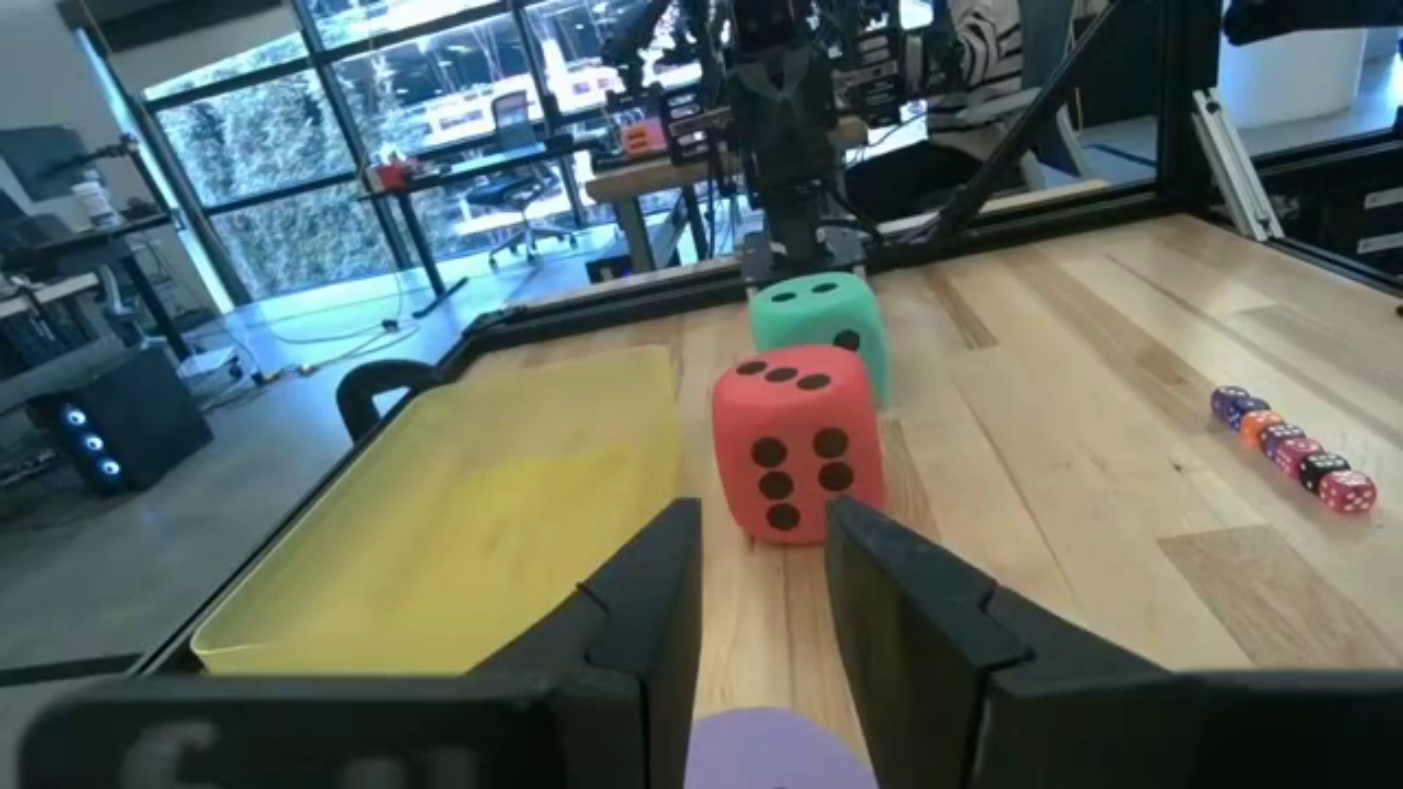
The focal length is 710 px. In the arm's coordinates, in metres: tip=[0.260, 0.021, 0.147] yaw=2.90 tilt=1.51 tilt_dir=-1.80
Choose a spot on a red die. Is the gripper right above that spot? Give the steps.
Red die: pixel (796, 437)
Where the gripper would land: below the picture
Offset right in the picture ≈ 0.010 m
Offset up in the picture ≈ 0.206 m
Picture right, in the arm's axes = (cos(yaw), sin(yaw)) = (cos(2.90), sin(2.90)) = (-0.971, 0.239)
Picture up, in the arm's axes = (-sin(yaw), cos(yaw)) = (-0.239, -0.971)
Move = offset right × picture right + offset up × picture up = 0.010 × (-0.971, 0.239) + 0.206 × (-0.239, -0.971) = (-0.059, -0.198) m
Target = tip + move = (0.260, 0.021) + (-0.059, -0.198) = (0.201, -0.177) m
Length of the move = √((-0.059)² + (-0.198)²) = 0.207 m
Lined up (within 0.02 m)? 0.207 ≥ 0.02, so no
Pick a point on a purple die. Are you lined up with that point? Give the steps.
Purple die: pixel (1283, 430)
Where the gripper would land: below the picture
Offset right in the picture ≈ 0.237 m
Offset up in the picture ≈ 0.210 m
Picture right, in the arm's axes = (cos(yaw), sin(yaw)) = (cos(2.90), sin(2.90)) = (-0.971, 0.239)
Picture up, in the arm's axes = (-sin(yaw), cos(yaw)) = (-0.239, -0.971)
Move = offset right × picture right + offset up × picture up = 0.237 × (-0.971, 0.239) + 0.210 × (-0.239, -0.971) = (-0.280, -0.147) m
Target = tip + move = (0.260, 0.021) + (-0.280, -0.147) = (-0.020, -0.126) m
Length of the move = √((-0.280)² + (-0.147)²) = 0.316 m
Lined up (within 0.02 m)? 0.316 ≥ 0.02, so no
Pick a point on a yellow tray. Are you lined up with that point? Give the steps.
Yellow tray: pixel (514, 478)
Where the gripper would land: below the picture
Offset right in the picture ≈ -0.187 m
Offset up in the picture ≈ 0.345 m
Picture right, in the arm's axes = (cos(yaw), sin(yaw)) = (cos(2.90), sin(2.90)) = (-0.971, 0.239)
Picture up, in the arm's axes = (-sin(yaw), cos(yaw)) = (-0.239, -0.971)
Move = offset right × picture right + offset up × picture up = -0.187 × (-0.971, 0.239) + 0.345 × (-0.239, -0.971) = (0.099, -0.380) m
Target = tip + move = (0.260, 0.021) + (0.099, -0.380) = (0.359, -0.359) m
Length of the move = √(0.099² + (-0.380)²) = 0.393 m
Lined up (within 0.02 m)? 0.393 ≥ 0.02, so no
